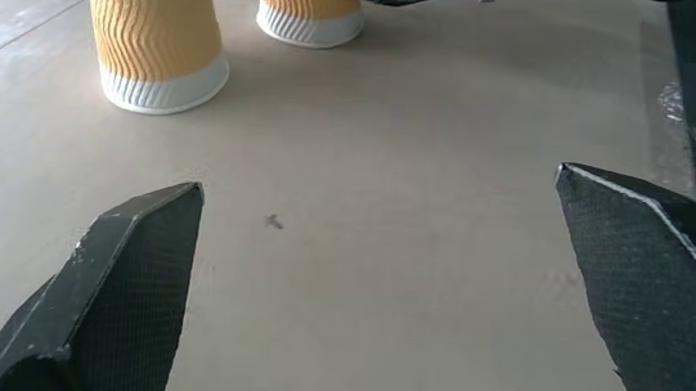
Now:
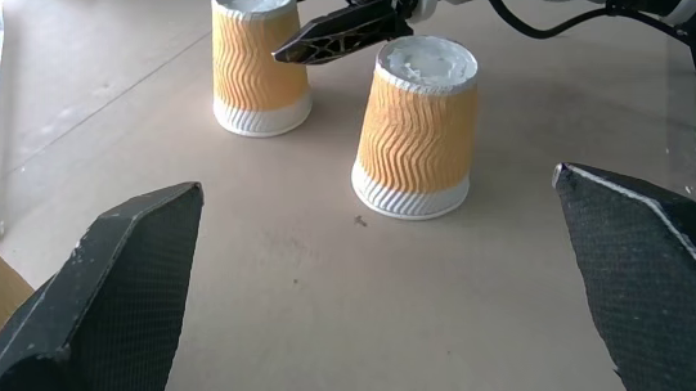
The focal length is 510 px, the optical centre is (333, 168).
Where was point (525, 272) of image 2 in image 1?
[493, 284]
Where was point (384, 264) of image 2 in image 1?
[307, 281]
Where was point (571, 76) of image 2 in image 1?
[536, 39]
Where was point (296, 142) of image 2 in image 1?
[200, 119]
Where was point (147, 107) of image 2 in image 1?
[8, 77]
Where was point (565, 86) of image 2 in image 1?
[530, 51]
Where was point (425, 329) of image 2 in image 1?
[361, 374]
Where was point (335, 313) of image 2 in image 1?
[236, 356]
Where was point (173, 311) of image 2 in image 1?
on the gripper
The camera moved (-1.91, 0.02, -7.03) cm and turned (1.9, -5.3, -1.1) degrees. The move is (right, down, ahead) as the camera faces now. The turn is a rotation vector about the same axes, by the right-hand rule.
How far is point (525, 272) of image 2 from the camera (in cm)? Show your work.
In image 1: (493, 284)
Lens distortion: small
Without the rotation = (493, 284) rotated by (-1.9, 5.3, 1.1) degrees = (546, 310)
Parallax in y = 310 − 272 = 38 px
Pixels from centre = 310 − 168 = 142 px
Depth = (focal length × move down − pixels from centre × move ahead) ÷ parallax = (510 × 0.02 − 142 × (-7.03)) ÷ 38 = (10.2 − (-998.26)) ÷ 38 = 1008.46 ÷ 38 = 26.5 cm
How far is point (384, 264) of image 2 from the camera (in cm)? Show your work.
In image 1: (307, 281)
Lens distortion: small
Without the rotation = (307, 281) rotated by (-1.9, 5.3, 1.1) degrees = (352, 299)
Parallax in y = 299 − 264 = 35 px
Pixels from centre = 299 − 168 = 131 px
Depth = (focal length × move down − pixels from centre × move ahead) ÷ parallax = (510 × 0.02 − 131 × (-7.03)) ÷ 35 = (10.2 − (-920.93)) ÷ 35 = 931.13 ÷ 35 = 26.6 cm
